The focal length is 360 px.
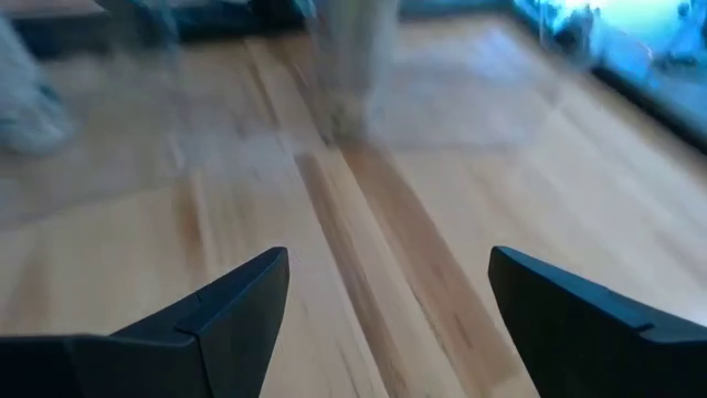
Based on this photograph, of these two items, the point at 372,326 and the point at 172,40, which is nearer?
the point at 372,326

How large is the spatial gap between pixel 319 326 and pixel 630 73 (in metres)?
0.50

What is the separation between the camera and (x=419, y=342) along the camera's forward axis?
233 millimetres

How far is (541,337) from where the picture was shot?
8.1 cm

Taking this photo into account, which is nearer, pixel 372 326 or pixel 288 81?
pixel 372 326

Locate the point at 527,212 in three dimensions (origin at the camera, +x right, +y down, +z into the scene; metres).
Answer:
(0.147, 0.011, 0.312)

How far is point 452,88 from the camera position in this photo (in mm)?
423

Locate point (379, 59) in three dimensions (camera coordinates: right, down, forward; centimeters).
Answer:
(1.7, -11.6, 29.5)

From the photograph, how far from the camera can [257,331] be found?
8.2 cm

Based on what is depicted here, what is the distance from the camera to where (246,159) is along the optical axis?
1.055 feet

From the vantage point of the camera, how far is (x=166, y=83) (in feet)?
1.25

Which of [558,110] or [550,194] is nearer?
[550,194]

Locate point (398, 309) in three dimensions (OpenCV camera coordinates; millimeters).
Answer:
(27, 75, 246)

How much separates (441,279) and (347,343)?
0.274 ft

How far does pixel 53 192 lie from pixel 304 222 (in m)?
0.20

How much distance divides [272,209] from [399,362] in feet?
0.49

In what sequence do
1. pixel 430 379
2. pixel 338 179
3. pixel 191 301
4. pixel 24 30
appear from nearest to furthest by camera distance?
pixel 191 301 → pixel 430 379 → pixel 338 179 → pixel 24 30

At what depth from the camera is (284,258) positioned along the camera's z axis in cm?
10.3

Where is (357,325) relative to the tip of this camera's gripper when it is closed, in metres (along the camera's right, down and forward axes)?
(-0.012, 0.065, 0.127)

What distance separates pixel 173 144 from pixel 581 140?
0.41 m

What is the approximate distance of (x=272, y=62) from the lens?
42.5cm

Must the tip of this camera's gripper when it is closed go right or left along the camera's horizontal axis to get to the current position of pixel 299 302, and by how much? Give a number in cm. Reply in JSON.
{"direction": "left", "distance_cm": 5.1}

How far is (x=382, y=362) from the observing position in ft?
0.73

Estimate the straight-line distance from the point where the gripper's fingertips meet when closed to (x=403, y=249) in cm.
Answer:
17.1

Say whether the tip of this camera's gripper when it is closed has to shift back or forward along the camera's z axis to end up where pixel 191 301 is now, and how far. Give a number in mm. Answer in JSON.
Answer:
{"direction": "back", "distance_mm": 39}

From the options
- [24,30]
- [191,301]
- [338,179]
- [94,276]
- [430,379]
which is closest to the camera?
[191,301]

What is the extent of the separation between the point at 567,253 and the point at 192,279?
0.29 metres
